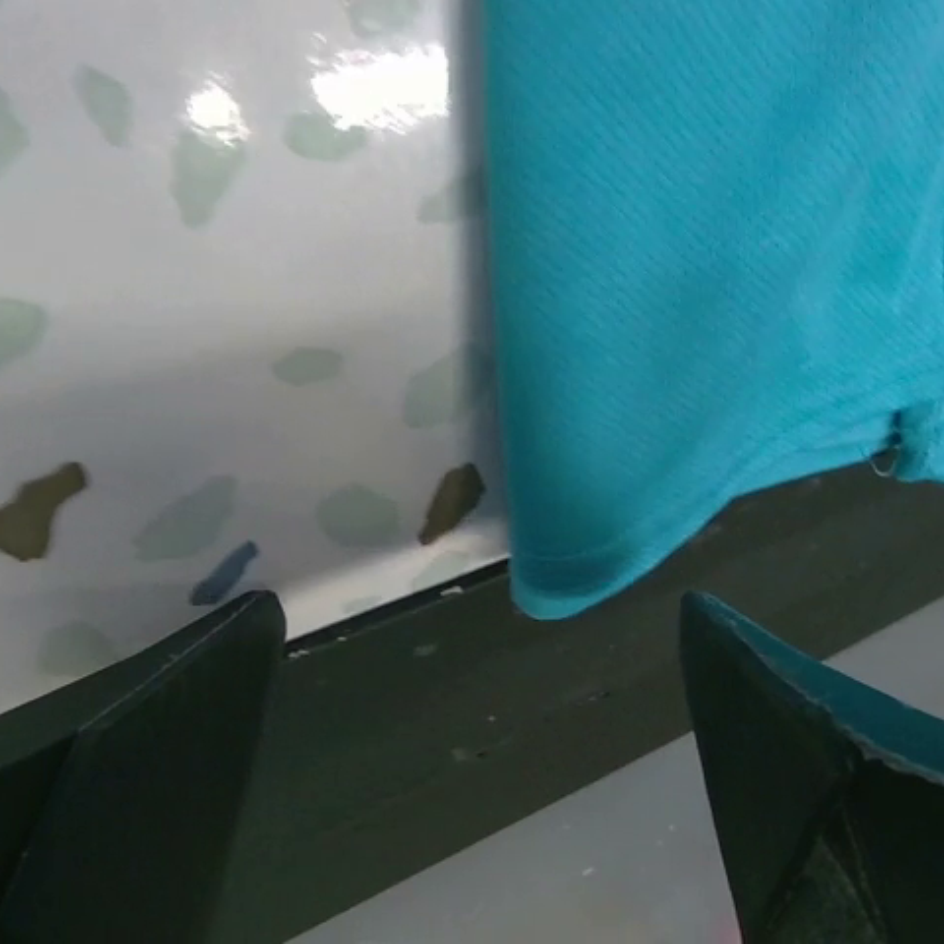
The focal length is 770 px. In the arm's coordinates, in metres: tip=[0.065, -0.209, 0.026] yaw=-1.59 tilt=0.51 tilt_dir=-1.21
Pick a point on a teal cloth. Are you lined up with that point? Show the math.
Teal cloth: at (793, 227)
Spot straight below the gripper: (435, 540)
Gap right in the picture ≈ 0.068 m
Gap up in the picture ≈ 0.061 m
Picture right, in the arm's axes = (cos(yaw), sin(yaw)) = (cos(-1.59), sin(-1.59)) = (-0.019, -1.000)
Picture up, in the arm's axes = (-sin(yaw), cos(yaw)) = (1.000, -0.019)
Move = gap right × picture right + gap up × picture up = 0.068 × (-0.019, -1.000) + 0.061 × (1.000, -0.019) = (0.060, -0.069) m
New position = tip + move = (0.065, -0.209) + (0.060, -0.069) = (0.125, -0.278) m
Distance to move = √(0.060² + (-0.069)²) = 0.091 m
Lined up (within 0.02 m)? 0.091 ≥ 0.02, so no
